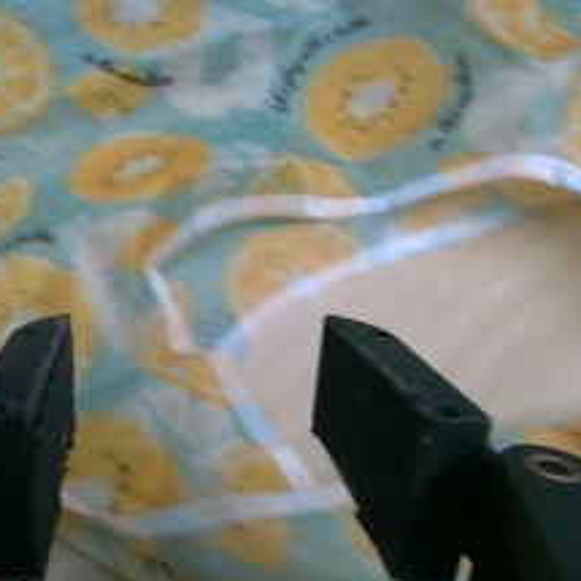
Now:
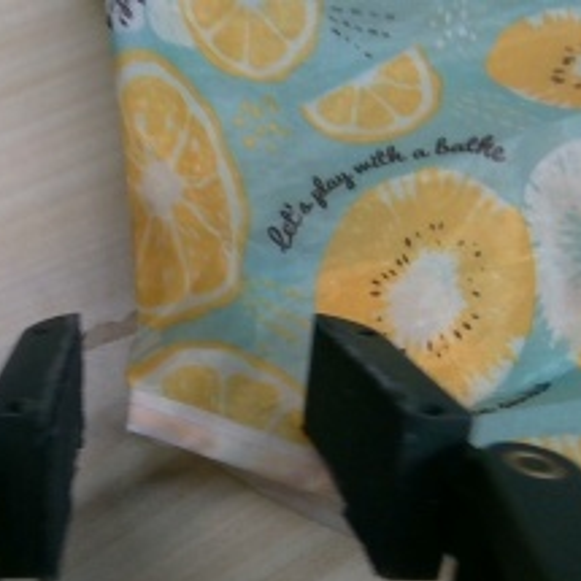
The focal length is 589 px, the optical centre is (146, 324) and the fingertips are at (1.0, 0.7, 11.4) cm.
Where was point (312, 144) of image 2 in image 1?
out of view
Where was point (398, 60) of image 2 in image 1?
[8, 184]
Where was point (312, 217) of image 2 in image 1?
out of view
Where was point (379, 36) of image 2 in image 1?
out of view
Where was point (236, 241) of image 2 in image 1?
out of view
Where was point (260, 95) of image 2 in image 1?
out of view
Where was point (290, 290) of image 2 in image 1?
out of view
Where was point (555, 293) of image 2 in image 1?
[111, 324]
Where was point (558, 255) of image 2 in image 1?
[107, 298]
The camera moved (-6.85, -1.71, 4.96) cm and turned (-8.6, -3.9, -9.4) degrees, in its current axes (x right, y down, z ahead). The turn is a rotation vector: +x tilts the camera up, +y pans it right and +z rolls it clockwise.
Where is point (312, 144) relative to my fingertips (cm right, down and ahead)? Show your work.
In image 1: out of view, so can't triangulate
Depth by eye ≈ 13.1 cm
Right of the camera = (x − centre x) × depth ÷ focal length = (312 − 146) × 13.1 ÷ 589 = 3.7 cm
Down from the camera = (y − centre y) × depth ÷ focal length = (144 − 324) × 13.1 ÷ 589 = -4.0 cm
From the fingertips = (right, down, depth) − fingertips = (3.7, -4.0, 13.1) − (1.0, 0.7, 11.4) = (2.7, -4.7, 1.7) cm
Between the fingers? no
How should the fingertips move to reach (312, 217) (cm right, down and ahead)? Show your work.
In image 1: out of view, so can't triangulate
Depth by eye ≈ 11.5 cm
Right of the camera = (x − centre x) × depth ÷ focal length = (312 − 146) × 11.5 ÷ 589 = 3.2 cm
Down from the camera = (y − centre y) × depth ÷ focal length = (217 − 324) × 11.5 ÷ 589 = -2.1 cm
From the fingertips = (right, down, depth) − fingertips = (3.2, -2.1, 11.5) − (1.0, 0.7, 11.4) = (2.2, -2.8, 0.1) cm
Between the fingers? no
